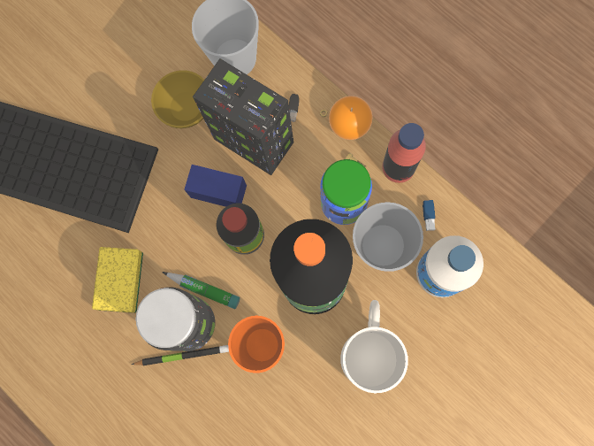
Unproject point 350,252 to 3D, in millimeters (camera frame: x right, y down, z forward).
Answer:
(56, 31, 725)

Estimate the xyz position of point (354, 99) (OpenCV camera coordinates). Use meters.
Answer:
(0.080, -0.170, 0.952)

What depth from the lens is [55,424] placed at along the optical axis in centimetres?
93.4

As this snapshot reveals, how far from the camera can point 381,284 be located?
37.53 inches

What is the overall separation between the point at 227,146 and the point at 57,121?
254 millimetres

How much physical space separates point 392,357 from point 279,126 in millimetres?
344

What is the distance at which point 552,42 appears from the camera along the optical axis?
1.732m

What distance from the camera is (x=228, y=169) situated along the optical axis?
0.993 metres

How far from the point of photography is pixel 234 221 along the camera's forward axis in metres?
0.858

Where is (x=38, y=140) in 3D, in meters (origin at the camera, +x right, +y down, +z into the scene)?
(-0.377, -0.121, 0.995)

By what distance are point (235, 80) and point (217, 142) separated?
0.179 metres

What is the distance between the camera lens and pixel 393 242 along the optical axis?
0.959m

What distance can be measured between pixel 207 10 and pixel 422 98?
0.889 meters

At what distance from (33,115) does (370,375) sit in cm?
61.3

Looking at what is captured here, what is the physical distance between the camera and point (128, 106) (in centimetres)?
101.7

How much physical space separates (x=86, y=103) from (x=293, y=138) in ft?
1.043

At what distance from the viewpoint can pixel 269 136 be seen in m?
0.850

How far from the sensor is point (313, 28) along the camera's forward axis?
5.787ft
